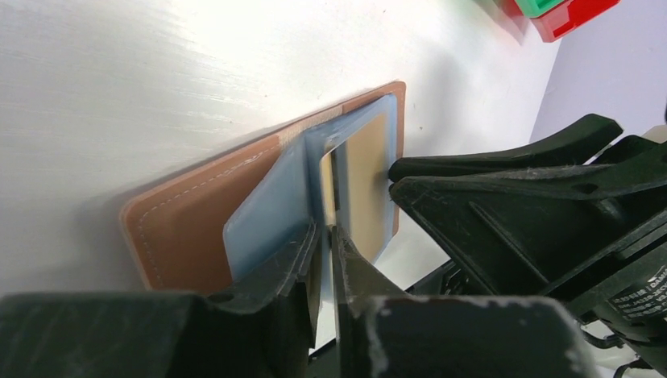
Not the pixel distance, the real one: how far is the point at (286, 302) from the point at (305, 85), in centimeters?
About 9.1 centimeters
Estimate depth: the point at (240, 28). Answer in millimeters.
About 109 millimeters
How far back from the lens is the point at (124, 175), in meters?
About 0.093 meters
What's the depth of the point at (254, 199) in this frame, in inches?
About 4.7 inches
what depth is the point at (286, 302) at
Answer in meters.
About 0.076 meters
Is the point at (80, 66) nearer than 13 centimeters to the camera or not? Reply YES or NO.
YES
